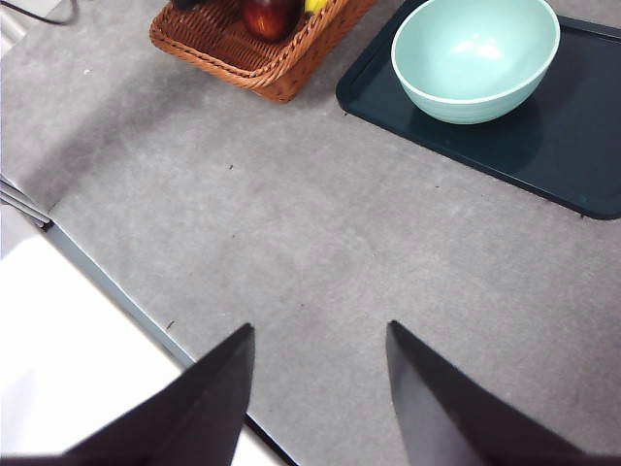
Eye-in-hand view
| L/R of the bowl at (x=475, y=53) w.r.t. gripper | Right. |
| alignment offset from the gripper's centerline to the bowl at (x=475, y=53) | 0.14 m right / 0.08 m up. |
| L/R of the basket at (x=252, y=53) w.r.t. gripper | Left. |
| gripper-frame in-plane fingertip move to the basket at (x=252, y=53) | 0.07 m left / 0.08 m up. |
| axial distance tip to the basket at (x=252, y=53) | 0.41 m. |
